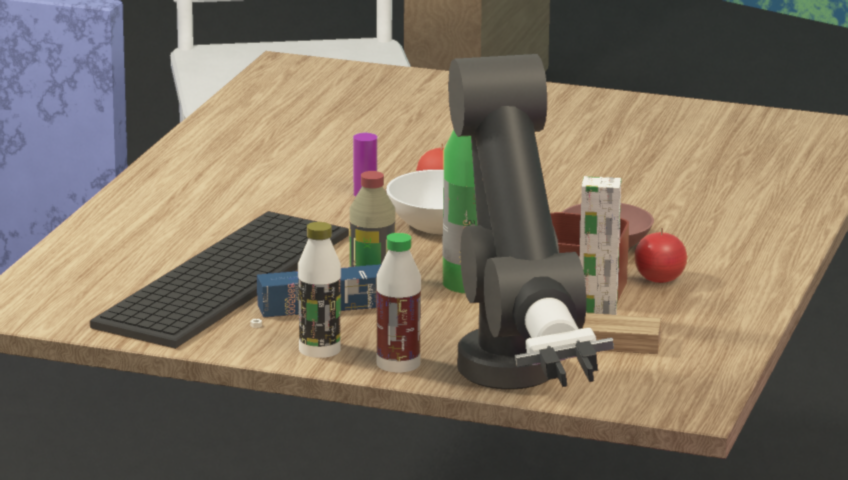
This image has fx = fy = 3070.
Find the distance between the bottle at 398,307 and the camera.
a: 3.7 m b: 1.1 m c: 6.8 m d: 2.1 m
a: 3.7 m
What depth would a depth sensor at the camera report for the keyboard at 211,282?
a: 4.0 m b: 2.0 m c: 8.2 m
a: 4.0 m
Which of the cylinder at 364,157 and the spot at 201,49 is at the front, depth-wise?
a: the spot at 201,49 b: the cylinder at 364,157
b: the cylinder at 364,157
Compute the depth of the spot at 521,232 in camera coordinates.
a: 8.4 m b: 2.4 m c: 5.5 m d: 3.6 m
d: 3.6 m
Compute the depth of the spot at 611,324 in camera coordinates.
a: 1.3 m b: 2.3 m c: 0.8 m d: 3.9 m
d: 3.9 m
In this picture, how far from the camera is the spot at 472,207?
a: 5.6 m b: 4.0 m c: 8.0 m
b: 4.0 m
distance camera the spot at 438,238
a: 4.2 m b: 2.1 m c: 3.0 m
a: 4.2 m
